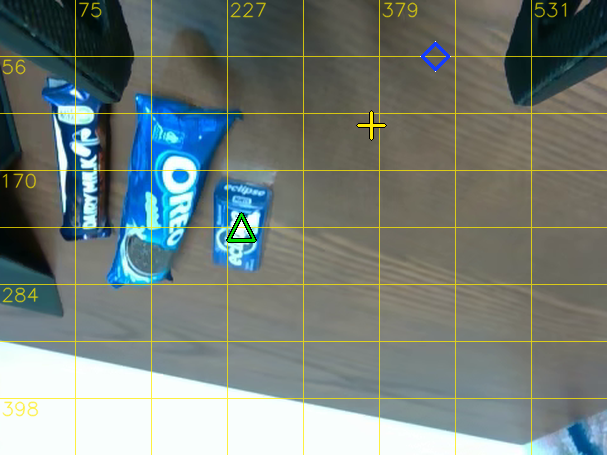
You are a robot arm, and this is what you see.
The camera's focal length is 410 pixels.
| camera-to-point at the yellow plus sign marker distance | 10.2 in |
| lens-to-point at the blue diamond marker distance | 8.8 in |
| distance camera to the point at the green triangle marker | 12.0 in |
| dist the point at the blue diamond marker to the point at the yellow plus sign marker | 2.2 in |
